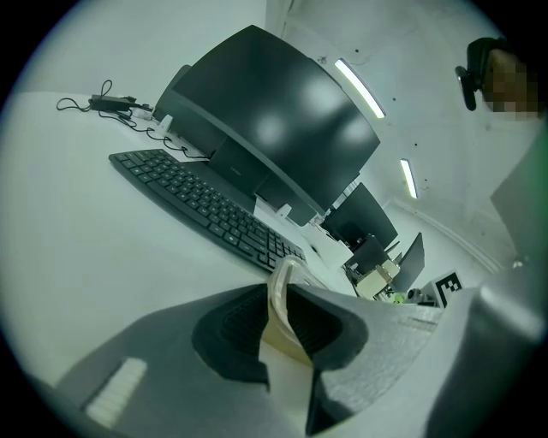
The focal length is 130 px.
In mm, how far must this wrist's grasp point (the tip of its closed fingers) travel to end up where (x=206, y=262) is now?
90

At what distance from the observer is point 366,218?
0.789 meters

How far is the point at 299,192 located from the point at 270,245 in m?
0.163

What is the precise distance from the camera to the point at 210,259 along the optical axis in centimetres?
14.1

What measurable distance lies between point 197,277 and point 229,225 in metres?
0.097

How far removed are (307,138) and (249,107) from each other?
6.03 inches

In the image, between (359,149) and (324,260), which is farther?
(324,260)

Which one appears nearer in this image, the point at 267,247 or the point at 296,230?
the point at 267,247

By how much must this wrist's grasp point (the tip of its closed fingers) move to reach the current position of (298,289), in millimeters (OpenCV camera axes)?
(9, -2, -22)

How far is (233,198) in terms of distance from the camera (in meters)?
0.306

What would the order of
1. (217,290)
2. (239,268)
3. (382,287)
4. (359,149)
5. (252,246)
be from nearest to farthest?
(217,290)
(239,268)
(252,246)
(359,149)
(382,287)

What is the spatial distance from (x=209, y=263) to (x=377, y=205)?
100.4 centimetres

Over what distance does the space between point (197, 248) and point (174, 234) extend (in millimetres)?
32

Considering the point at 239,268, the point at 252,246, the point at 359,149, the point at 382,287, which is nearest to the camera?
the point at 239,268

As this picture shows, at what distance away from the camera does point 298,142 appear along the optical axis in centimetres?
27.8

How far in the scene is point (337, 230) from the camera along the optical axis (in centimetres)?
83.8

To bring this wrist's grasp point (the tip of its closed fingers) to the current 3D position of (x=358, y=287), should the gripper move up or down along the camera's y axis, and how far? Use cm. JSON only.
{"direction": "down", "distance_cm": 24.2}

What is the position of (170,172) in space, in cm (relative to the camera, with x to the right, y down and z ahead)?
(-17.2, -7.8, 17.3)

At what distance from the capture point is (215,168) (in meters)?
0.346

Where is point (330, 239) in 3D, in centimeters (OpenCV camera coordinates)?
(20.8, 7.6, 45.6)

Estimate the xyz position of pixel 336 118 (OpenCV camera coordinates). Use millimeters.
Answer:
(158, -263, 267)

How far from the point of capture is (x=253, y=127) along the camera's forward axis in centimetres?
25.2

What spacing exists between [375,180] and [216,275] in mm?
3866

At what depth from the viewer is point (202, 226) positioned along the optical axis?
154 millimetres

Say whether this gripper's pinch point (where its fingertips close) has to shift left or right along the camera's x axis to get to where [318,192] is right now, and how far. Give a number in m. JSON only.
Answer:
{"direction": "right", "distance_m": 0.110}

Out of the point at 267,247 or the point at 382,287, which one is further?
the point at 382,287

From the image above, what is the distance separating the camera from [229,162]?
0.345 meters
